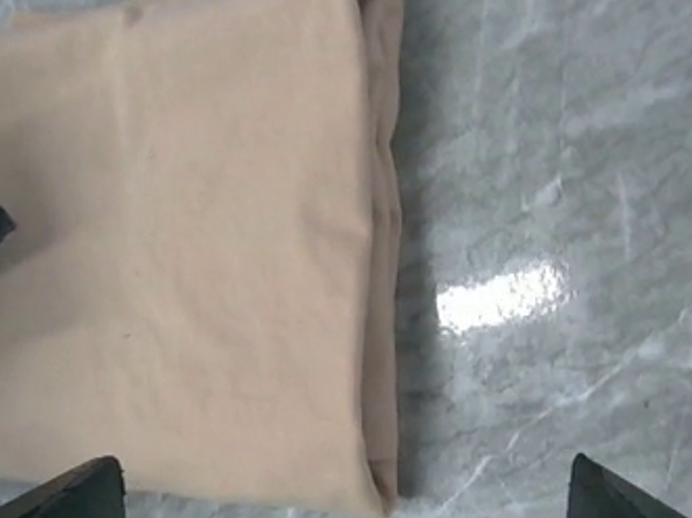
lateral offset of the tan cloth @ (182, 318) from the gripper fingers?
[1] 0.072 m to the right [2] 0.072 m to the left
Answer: [2]
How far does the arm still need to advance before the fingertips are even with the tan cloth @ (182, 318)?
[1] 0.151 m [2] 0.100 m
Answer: [1]
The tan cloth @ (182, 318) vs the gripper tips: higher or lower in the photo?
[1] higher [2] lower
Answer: [1]
